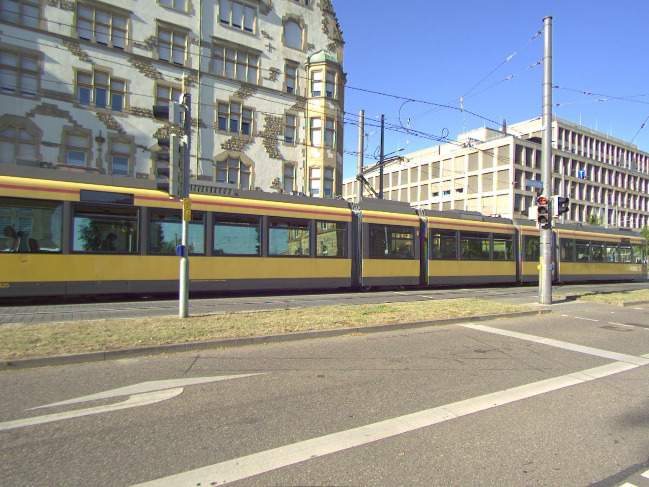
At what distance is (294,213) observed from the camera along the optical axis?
13.3m

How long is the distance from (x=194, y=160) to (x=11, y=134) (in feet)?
30.9

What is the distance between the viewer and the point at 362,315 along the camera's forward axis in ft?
25.4

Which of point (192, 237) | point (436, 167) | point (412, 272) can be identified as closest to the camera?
point (192, 237)

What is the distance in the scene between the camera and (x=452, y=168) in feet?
235

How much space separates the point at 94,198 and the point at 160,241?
193cm

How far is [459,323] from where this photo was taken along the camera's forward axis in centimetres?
812

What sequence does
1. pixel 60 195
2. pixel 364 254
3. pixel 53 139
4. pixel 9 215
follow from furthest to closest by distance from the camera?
pixel 53 139 → pixel 364 254 → pixel 9 215 → pixel 60 195

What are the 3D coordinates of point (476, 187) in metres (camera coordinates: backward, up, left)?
(-67.20, 8.91, -25.36)

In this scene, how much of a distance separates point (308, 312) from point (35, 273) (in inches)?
268

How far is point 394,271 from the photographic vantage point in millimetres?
15696

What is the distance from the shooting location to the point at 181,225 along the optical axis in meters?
7.39

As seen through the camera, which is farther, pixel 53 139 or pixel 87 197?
pixel 53 139

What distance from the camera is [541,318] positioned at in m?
9.01

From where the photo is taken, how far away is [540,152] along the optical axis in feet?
41.2

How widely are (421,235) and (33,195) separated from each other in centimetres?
1305

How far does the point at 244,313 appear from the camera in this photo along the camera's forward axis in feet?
25.5

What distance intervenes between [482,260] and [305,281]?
30.9ft

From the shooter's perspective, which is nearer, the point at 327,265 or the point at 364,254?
the point at 327,265

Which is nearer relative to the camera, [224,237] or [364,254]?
[224,237]

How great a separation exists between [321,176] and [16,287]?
22428mm

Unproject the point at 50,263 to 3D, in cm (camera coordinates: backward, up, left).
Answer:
(-961, -48, 670)

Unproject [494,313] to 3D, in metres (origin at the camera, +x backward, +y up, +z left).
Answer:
(-9.26, -1.55, -3.90)
